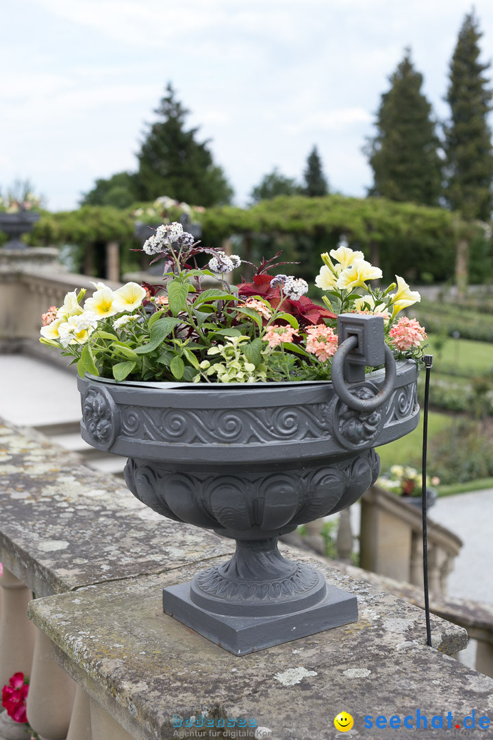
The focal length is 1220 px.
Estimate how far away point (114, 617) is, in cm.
233.4
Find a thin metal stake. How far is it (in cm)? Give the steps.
Position in the image: (424, 494)
Opposite edges: (426, 354), (428, 643)
Span in the image = sqrt((428 - 426)^2 + (643 - 354)^2) = 289 px
Real span: about 50.1 cm
Distance from the camera = focal length * real span / span in the image = 1220 * 50.1 / 289 = 211.5 cm
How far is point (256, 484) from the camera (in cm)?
210.1
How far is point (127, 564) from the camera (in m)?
2.633
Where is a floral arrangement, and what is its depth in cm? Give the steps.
Position in the image: (224, 320)
Opposite edges: (40, 331), (419, 299)
Span in the image = sqrt((419 - 40)^2 + (331 - 299)^2) = 380 px
Real span: about 68.0 cm
Distance from the camera = focal length * real span / span in the image = 1220 * 68.0 / 380 = 218.3 cm
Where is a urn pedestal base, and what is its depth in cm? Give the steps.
Position in the image: (259, 601)
Opposite edges: (163, 601), (355, 599)
Span in the image = sqrt((355 - 163)^2 + (601 - 599)^2) = 192 px
Real span: about 36.0 cm
Distance from the camera = focal length * real span / span in the image = 1220 * 36.0 / 192 = 228.8 cm
